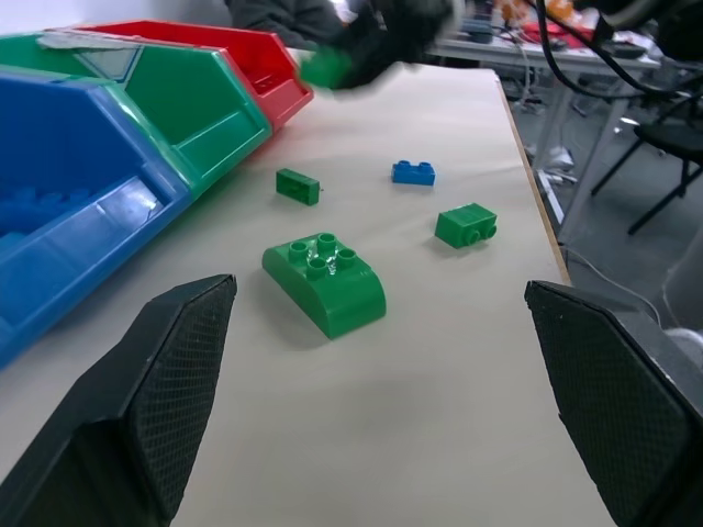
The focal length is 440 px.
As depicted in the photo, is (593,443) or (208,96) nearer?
(593,443)

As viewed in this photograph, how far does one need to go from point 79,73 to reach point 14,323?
0.252 metres

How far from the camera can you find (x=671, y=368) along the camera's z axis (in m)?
0.062

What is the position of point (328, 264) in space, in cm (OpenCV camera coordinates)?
(-1.0, 0.0, 20.3)

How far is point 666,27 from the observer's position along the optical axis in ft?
0.911

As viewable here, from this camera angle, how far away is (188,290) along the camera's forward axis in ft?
0.275

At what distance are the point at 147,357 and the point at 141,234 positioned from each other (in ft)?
0.473

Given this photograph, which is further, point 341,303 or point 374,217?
point 374,217

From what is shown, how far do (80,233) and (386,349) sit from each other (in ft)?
0.432

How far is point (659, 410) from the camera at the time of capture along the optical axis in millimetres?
60

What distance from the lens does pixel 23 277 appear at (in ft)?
0.471

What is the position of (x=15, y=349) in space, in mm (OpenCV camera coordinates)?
(-106, 27, 135)

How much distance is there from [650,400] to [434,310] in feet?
0.488

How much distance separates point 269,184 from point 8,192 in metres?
0.152

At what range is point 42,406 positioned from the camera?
0.496ft

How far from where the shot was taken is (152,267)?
8.78 inches

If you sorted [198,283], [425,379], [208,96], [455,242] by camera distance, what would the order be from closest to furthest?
[198,283], [425,379], [455,242], [208,96]

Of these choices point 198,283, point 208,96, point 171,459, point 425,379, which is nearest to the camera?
point 171,459

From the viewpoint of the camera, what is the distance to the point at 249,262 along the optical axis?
0.232m

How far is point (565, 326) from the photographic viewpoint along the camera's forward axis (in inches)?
3.35

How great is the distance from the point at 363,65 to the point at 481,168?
131 millimetres

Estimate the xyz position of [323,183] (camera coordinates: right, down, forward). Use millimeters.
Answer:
(-20, -60, 319)

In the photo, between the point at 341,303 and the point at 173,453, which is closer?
the point at 173,453
